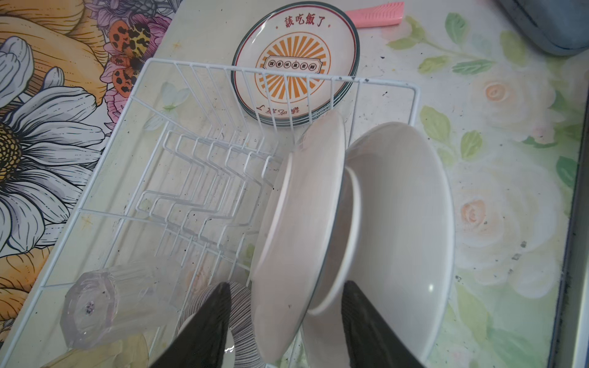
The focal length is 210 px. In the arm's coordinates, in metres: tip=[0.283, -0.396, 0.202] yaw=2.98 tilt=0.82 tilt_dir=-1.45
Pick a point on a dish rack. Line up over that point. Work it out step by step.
Dish rack: pixel (175, 198)
Where the gripper would land: (291, 292)
Gap right in the image ≈ -0.242 m
Gap up in the image ≈ 0.095 m
Image right, in the arm's axes = (cos(yaw), sin(yaw)) = (cos(2.98), sin(2.98)) = (-0.987, 0.161)
Image up, in the arm's axes = (-sin(yaw), cos(yaw)) = (-0.161, -0.987)
Move = gap right × image right + gap up × image up = -0.242 × (-0.987, 0.161) + 0.095 × (-0.161, -0.987) = (0.224, -0.133) m
Goal = tip + move = (0.283, -0.396) + (0.224, -0.133) = (0.507, -0.529) m
Length of the move = √(0.224² + (-0.133)²) = 0.261 m
Lined up before the move (within 0.02 m)? 0.261 ≥ 0.02, so no
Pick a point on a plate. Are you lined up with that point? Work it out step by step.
Plate: pixel (303, 39)
Where the gripper would land: (291, 292)
Gap right in the image ≈ -0.013 m (measured in the arm's xy plane; from this camera angle, the point appears right of the landing spot)
Gap up in the image ≈ 0.322 m
Image right, in the arm's axes = (cos(yaw), sin(yaw)) = (cos(2.98), sin(2.98)) = (-0.987, 0.161)
Image up, in the arm's axes = (-sin(yaw), cos(yaw)) = (-0.161, -0.987)
Move = gap right × image right + gap up × image up = -0.013 × (-0.987, 0.161) + 0.322 × (-0.161, -0.987) = (-0.039, -0.320) m
Goal = tip + move = (0.283, -0.396) + (-0.039, -0.320) = (0.244, -0.716) m
Length of the move = √((-0.039)² + (-0.320)²) = 0.322 m
Lined up (within 0.02 m)? 0.322 ≥ 0.02, so no
